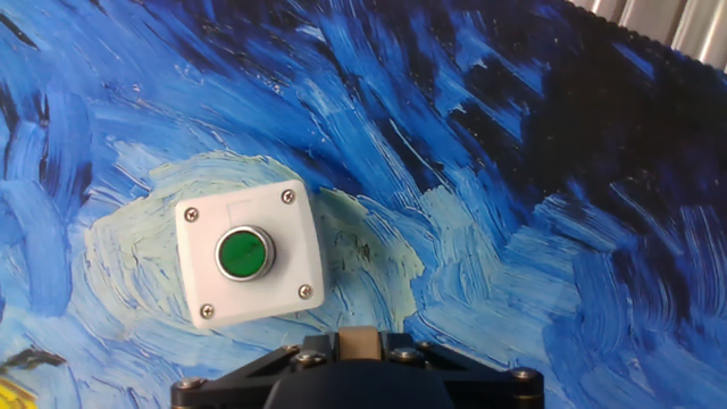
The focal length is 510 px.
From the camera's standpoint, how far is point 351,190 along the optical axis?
334 millimetres

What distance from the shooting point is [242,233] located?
0.25 metres

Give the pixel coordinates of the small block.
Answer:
[362, 342]

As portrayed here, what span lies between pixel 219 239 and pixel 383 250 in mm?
115

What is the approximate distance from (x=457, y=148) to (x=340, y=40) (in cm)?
10.6

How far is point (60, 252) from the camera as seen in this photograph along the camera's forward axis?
335 millimetres

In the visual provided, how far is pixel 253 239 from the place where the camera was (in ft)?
0.83

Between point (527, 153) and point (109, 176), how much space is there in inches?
10.81

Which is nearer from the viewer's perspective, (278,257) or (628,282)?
(278,257)

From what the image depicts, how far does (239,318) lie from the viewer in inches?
10.29

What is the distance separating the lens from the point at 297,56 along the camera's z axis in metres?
0.34

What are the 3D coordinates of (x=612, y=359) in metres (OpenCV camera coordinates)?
(0.155, 0.101, 0.326)

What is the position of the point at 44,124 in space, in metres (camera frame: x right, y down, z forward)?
(-0.214, -0.050, 0.342)

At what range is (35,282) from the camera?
33.4 cm

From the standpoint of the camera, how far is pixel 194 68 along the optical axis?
0.34 metres

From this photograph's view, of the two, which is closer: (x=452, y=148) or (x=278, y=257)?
(x=278, y=257)

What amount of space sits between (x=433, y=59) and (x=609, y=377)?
0.23 meters
